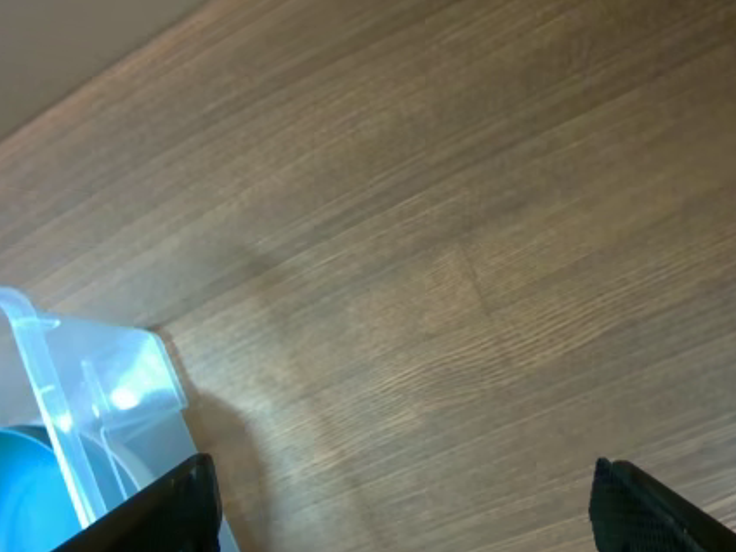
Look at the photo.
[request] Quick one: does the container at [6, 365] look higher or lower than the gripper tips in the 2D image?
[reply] Higher.
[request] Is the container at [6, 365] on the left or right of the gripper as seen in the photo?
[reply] Left.
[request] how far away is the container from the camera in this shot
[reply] 38.7 cm.
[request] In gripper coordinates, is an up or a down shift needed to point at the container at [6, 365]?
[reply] Down.
